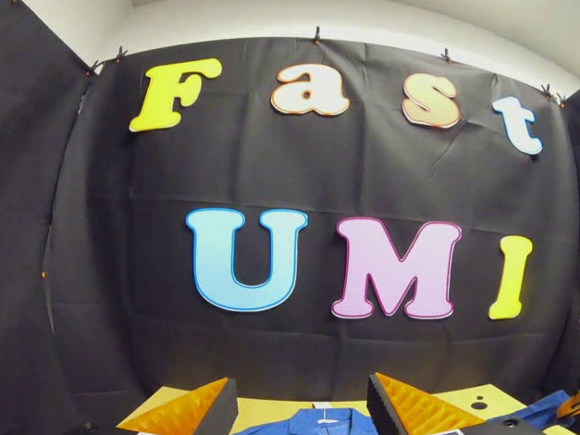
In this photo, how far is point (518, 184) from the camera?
74.1 centimetres

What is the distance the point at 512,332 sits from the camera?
26.77 inches

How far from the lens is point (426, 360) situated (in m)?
0.707

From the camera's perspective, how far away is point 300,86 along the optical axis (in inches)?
33.32

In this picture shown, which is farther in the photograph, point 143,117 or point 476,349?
point 143,117

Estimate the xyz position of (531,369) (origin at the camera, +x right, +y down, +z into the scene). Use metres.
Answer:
(0.868, 0.575, 0.649)

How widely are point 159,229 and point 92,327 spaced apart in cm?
43.2

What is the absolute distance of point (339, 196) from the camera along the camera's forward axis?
0.784 meters

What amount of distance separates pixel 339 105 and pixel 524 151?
0.650m

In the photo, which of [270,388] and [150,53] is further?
[150,53]

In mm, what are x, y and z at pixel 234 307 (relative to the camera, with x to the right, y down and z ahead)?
(-151, 270, 745)

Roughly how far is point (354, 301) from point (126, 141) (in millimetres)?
894

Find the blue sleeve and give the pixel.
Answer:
[541,409]

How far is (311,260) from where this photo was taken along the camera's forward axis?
76.8 cm

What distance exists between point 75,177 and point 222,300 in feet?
2.229

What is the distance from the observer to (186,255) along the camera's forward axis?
30.76 inches

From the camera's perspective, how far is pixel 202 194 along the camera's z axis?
0.803 metres
